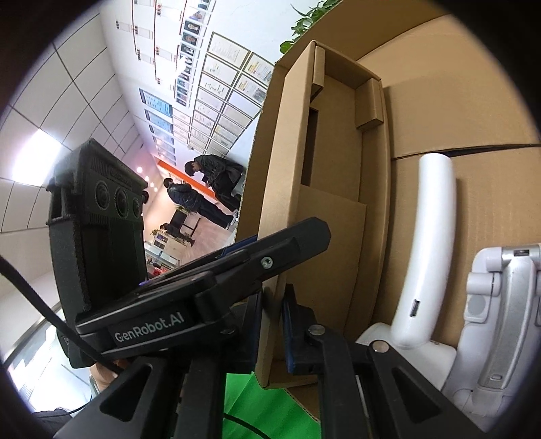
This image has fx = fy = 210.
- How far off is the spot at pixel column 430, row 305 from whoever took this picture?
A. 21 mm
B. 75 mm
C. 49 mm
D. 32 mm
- B.
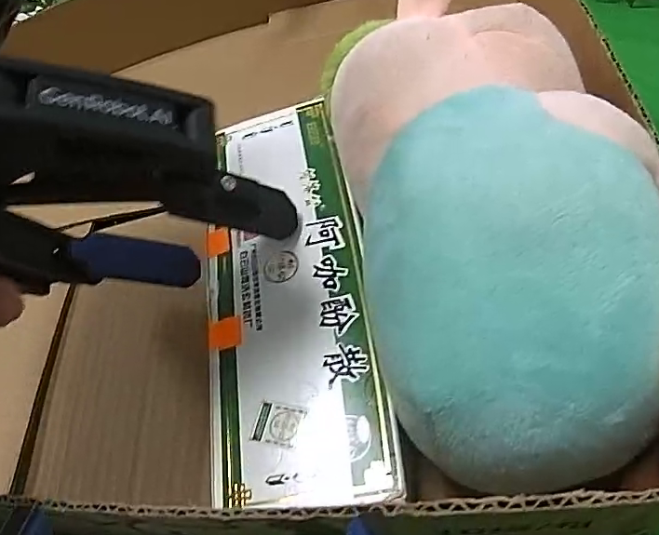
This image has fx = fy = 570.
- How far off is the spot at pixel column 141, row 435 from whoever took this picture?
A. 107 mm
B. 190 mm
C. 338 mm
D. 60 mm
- B.
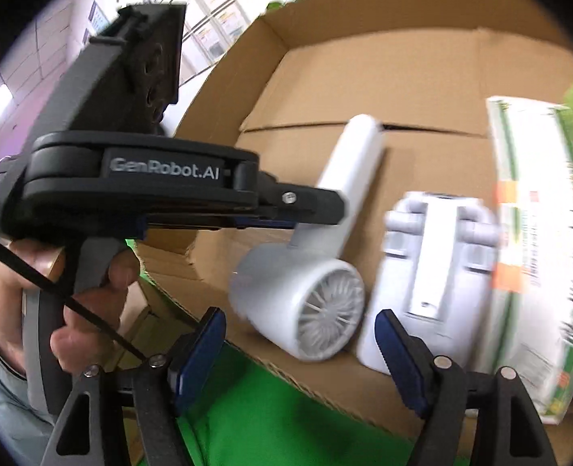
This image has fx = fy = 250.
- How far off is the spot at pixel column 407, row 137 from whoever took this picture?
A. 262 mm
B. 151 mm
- B.
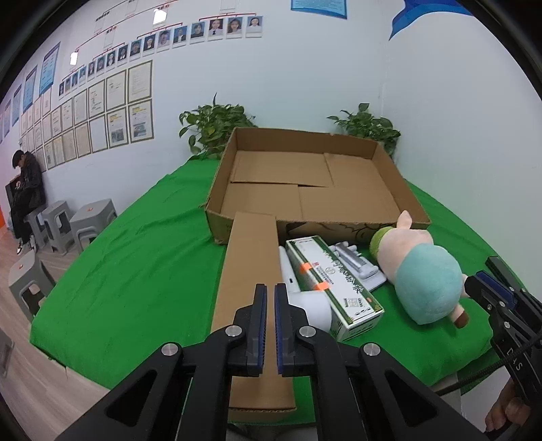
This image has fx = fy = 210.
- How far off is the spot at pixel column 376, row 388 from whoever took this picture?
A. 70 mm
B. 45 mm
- B.
